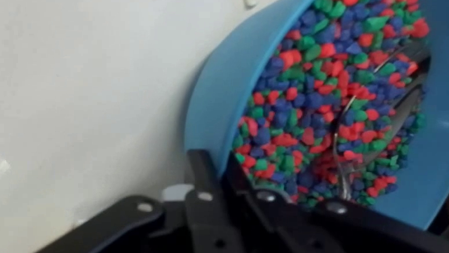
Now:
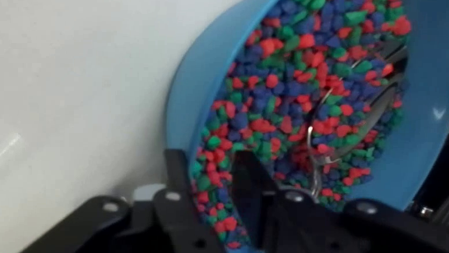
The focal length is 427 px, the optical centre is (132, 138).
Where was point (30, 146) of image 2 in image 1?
[44, 145]
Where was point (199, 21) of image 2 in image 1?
[216, 42]
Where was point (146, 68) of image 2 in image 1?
[163, 81]
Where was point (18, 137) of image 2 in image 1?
[34, 135]
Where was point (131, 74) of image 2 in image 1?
[147, 85]
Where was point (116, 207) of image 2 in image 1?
on the gripper
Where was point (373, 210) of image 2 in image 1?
on the gripper
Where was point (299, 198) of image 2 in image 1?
on the gripper
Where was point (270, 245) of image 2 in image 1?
on the gripper
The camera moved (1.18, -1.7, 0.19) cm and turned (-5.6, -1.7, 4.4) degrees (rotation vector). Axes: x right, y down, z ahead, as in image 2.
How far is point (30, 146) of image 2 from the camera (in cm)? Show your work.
Same point in image 1: (44, 145)
Lens distortion: small
Corrected for the turn = (44, 145) rotated by (5.6, 1.7, -4.4) degrees = (56, 110)
Shift in y = 110 − 146 = -36 px
Pixels from centre = 110 − 138 = -28 px
Depth = (focal length × move down − pixels from centre × move ahead) ÷ shift = (427 × (-1.7) − (-28) × 0.19) ÷ (-36) = (-725.9 − (-5.32)) ÷ (-36) = -720.58 ÷ (-36) = 20.0 cm
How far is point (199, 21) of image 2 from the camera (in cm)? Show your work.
Same point in image 1: (216, 42)
Lens distortion: small
Corrected for the turn = (216, 42) rotated by (5.6, 1.7, -4.4) degrees = (222, -11)
Shift in y = -11 − 21 = -32 px
Pixels from centre = -11 − 138 = -149 px
Depth = (focal length × move down − pixels from centre × move ahead) ÷ shift = (427 × (-1.7) − (-149) × 0.19) ÷ (-32) = (-725.9 − (-28.31)) ÷ (-32) = -697.59 ÷ (-32) = 21.8 cm
